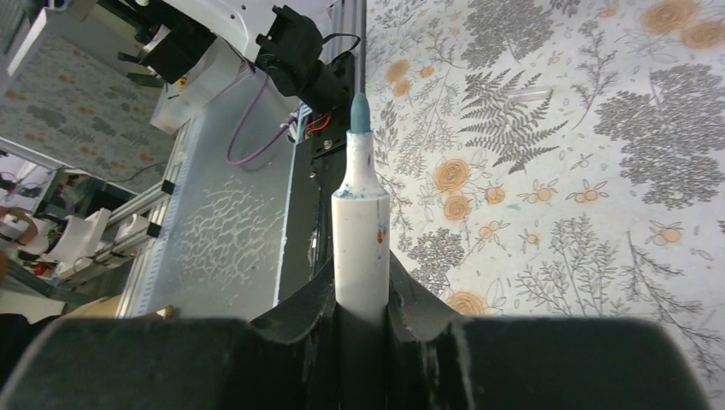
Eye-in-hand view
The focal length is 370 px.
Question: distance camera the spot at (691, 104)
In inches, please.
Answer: 11.4

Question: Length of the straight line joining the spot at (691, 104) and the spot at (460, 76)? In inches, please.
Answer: 9.1

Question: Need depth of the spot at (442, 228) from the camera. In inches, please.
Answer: 14.8

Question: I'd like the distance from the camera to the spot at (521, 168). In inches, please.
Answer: 13.8

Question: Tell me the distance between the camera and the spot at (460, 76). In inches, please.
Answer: 17.8

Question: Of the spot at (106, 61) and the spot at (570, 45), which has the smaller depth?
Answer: spot at (570, 45)

